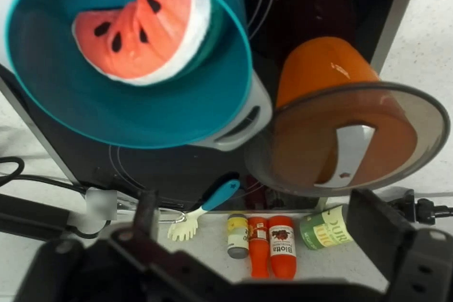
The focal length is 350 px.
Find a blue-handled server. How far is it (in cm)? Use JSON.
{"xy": [223, 195], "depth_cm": 40.2}
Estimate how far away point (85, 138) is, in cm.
34.7
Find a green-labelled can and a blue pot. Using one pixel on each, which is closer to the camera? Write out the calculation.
Green-labelled can: at (326, 229), depth ≈ 41.8 cm
Blue pot: at (129, 111), depth ≈ 22.3 cm
Comparison: 22.3 < 41.8
Answer: blue pot
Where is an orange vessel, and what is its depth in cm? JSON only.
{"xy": [321, 63], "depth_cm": 21.2}
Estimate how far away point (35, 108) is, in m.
0.314
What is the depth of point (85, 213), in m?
0.493
